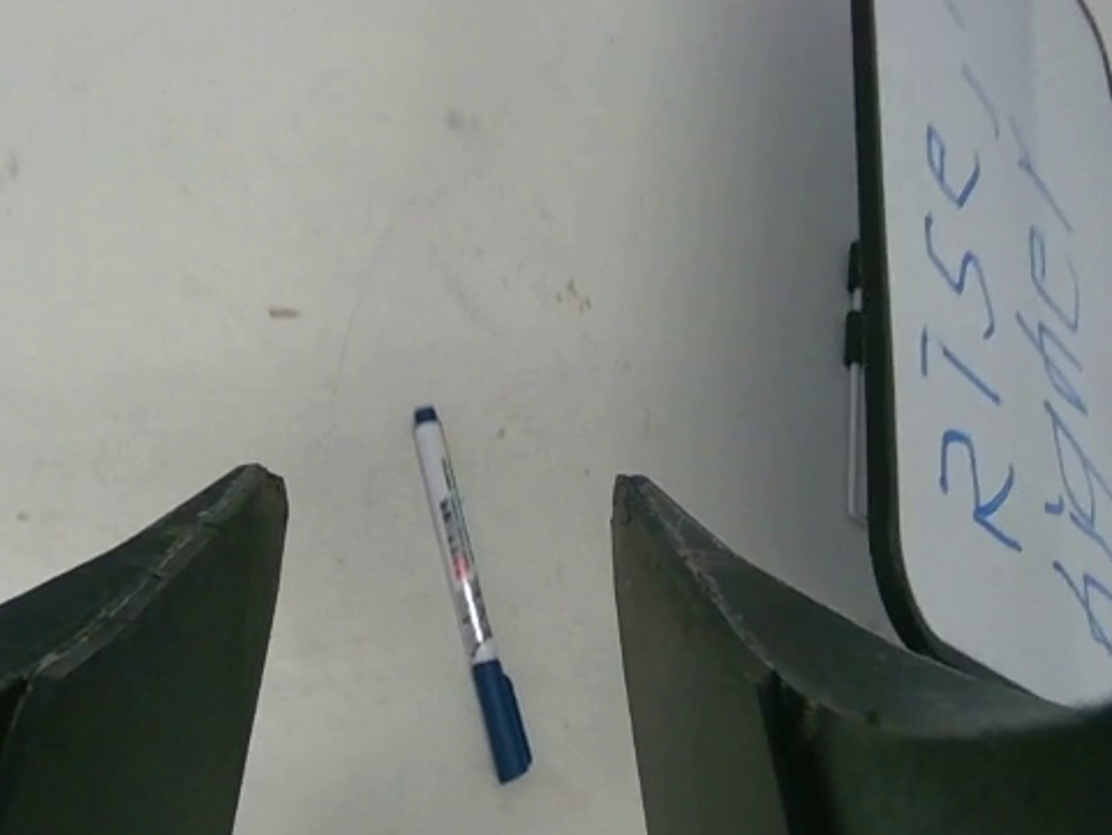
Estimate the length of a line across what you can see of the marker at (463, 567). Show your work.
Physical size ≈ 14.3 cm
Opposite edges: (423, 409), (517, 778)
Size in the image = √((517 - 423)² + (778 - 409)²) = 381 px
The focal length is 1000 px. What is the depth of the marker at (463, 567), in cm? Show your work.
Depth = focal length · physical size / size in the image = 1000 · 14.3 / 381 = 37.5 cm
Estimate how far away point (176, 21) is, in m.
0.449
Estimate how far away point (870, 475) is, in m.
0.229
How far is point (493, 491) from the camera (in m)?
0.398
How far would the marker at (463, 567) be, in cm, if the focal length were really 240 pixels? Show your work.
Depth = focal length · physical size / size in the image = 240 · 14.3 / 381 = 9.0 cm
